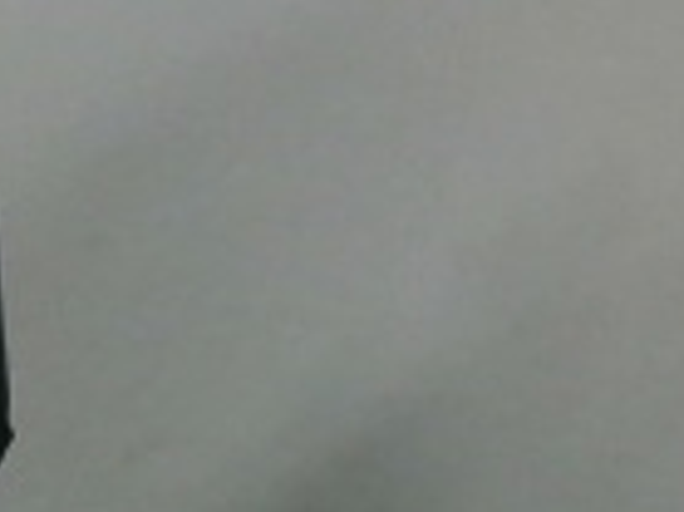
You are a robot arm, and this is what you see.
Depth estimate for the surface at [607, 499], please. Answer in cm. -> 14.9
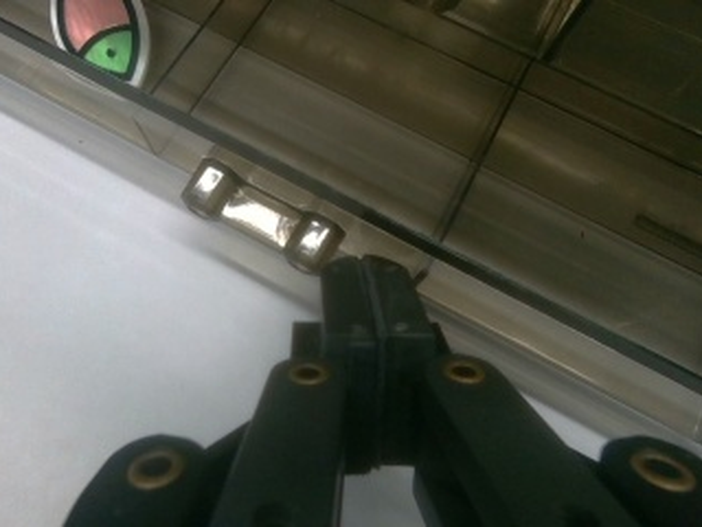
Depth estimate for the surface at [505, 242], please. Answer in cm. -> 11.1
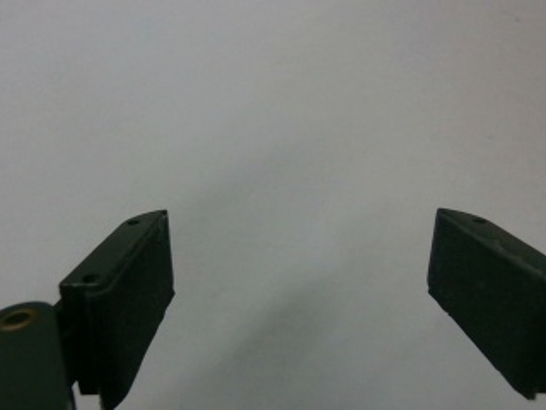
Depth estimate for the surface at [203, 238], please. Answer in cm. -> 16.6
